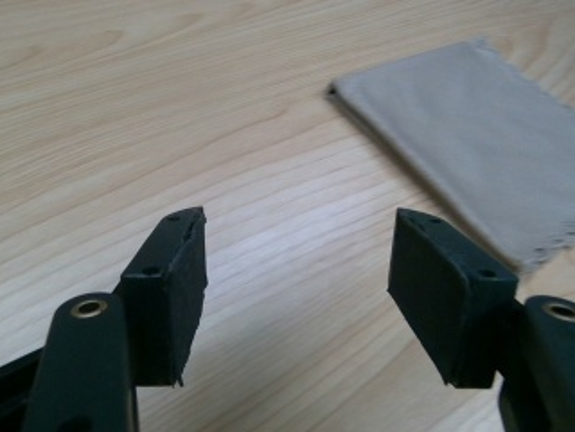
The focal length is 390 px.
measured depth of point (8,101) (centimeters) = 16.8
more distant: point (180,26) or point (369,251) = point (180,26)
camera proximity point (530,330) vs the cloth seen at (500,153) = point (530,330)
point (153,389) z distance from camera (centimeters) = 11.4
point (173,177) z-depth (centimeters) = 16.0
